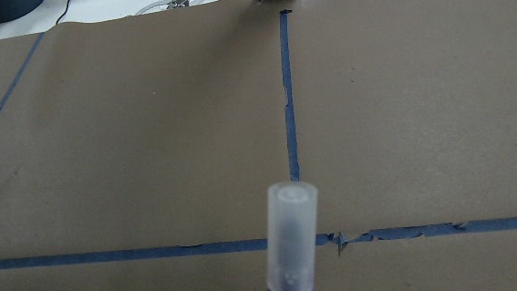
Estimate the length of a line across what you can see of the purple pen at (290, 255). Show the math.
True size ≈ 1.6 cm
Edge pixels: (268, 255), (314, 256)
Size in the image = √((314 - 268)² + (256 - 255)²) = 46 px
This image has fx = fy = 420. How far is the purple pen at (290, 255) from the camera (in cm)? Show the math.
Distance from the camera = focal length × true size / size in the image = 420 × 1.6 / 46 = 14.6 cm
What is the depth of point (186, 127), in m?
0.49
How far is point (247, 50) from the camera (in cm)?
55.8
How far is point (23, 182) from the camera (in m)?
0.48
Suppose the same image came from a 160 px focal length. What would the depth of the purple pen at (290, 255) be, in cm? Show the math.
Distance from the camera = focal length × true size / size in the image = 160 × 1.6 / 46 = 5.6 cm
